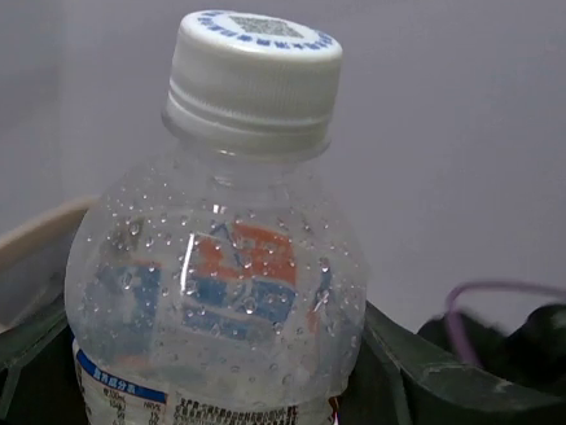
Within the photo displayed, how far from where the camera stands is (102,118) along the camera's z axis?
0.762 metres

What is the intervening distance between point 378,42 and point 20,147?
48.6 centimetres

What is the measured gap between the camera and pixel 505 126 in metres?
0.657

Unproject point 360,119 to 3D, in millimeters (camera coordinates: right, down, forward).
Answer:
(101, -122, 690)

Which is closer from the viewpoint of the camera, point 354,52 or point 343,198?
point 354,52

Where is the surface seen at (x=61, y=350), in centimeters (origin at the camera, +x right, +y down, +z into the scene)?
(-4.5, 2.8, 9.9)

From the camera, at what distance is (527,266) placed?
0.750 metres

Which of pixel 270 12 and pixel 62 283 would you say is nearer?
pixel 62 283

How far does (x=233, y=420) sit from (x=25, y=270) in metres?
0.461

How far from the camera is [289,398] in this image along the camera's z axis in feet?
0.306

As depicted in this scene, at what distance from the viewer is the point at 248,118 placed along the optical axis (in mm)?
89

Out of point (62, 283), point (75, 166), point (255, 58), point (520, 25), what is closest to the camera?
point (255, 58)

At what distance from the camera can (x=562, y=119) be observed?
640 millimetres

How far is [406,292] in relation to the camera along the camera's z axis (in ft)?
2.653

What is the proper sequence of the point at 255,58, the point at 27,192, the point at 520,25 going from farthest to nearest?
the point at 27,192 → the point at 520,25 → the point at 255,58

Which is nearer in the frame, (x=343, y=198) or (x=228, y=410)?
(x=228, y=410)

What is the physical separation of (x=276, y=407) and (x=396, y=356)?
2.4 centimetres

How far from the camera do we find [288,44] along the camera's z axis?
0.088 metres

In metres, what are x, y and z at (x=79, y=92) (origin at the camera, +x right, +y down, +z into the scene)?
(-0.306, -0.180, 0.748)

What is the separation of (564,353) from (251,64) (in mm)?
442

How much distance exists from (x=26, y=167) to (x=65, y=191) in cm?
14.1

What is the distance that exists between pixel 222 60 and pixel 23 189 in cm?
70.9

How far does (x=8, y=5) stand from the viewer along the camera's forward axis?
572 millimetres
